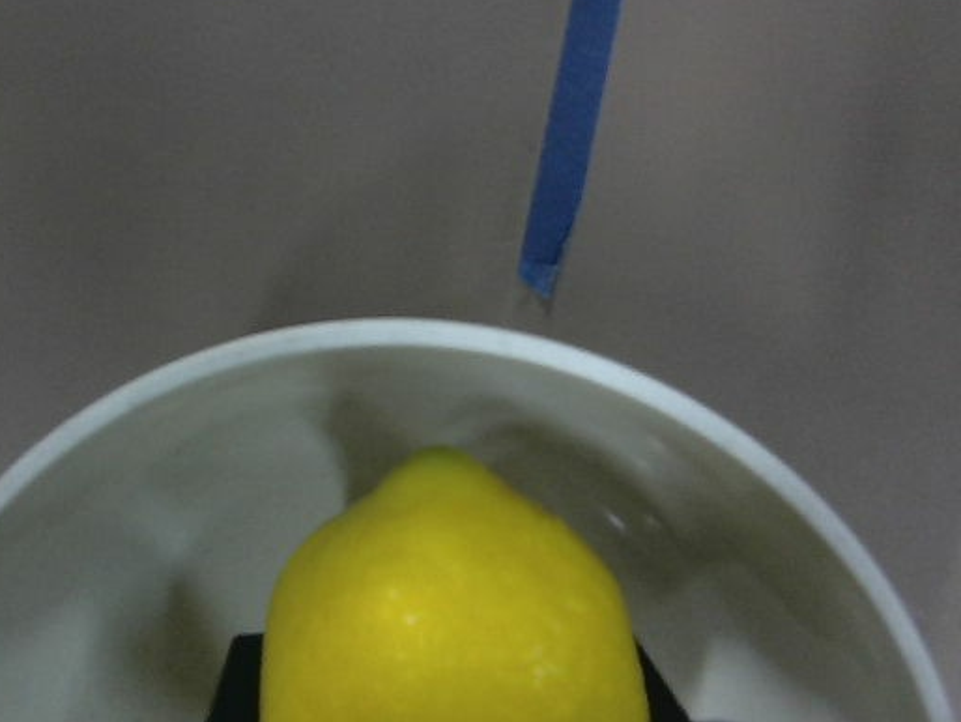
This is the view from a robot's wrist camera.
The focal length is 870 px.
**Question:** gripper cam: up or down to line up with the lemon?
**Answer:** up

